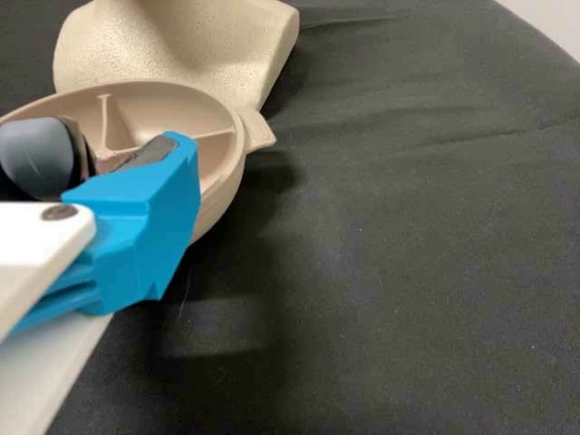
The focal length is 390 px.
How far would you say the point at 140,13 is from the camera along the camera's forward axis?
12.40 inches

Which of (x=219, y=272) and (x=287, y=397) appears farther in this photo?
(x=219, y=272)

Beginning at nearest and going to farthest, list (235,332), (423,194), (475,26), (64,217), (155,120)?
(64,217), (235,332), (423,194), (155,120), (475,26)

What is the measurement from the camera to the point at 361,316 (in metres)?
0.195

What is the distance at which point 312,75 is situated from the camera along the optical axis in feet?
1.238

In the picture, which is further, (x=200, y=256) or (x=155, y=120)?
(x=155, y=120)

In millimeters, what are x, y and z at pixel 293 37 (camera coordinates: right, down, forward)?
(-3, -171, 383)

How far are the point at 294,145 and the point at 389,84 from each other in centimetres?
12.0

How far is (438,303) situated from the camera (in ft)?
0.651

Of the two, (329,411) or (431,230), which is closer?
(329,411)

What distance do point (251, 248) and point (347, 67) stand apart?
0.781 feet

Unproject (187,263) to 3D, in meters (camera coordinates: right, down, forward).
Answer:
(-0.063, 0.030, 0.226)

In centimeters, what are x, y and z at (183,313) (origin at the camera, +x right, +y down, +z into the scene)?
(-5.8, 5.3, 20.3)

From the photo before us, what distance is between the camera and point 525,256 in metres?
0.216

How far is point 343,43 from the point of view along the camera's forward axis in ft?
1.387

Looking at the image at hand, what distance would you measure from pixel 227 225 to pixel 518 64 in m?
0.310

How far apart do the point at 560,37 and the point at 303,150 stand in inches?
11.67

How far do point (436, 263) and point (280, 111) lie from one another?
0.621 feet

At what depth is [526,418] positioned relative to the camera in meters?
0.160

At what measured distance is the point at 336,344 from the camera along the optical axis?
0.186m

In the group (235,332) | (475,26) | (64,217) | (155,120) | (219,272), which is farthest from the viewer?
(475,26)

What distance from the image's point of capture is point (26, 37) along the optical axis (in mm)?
489

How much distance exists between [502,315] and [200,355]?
147 mm
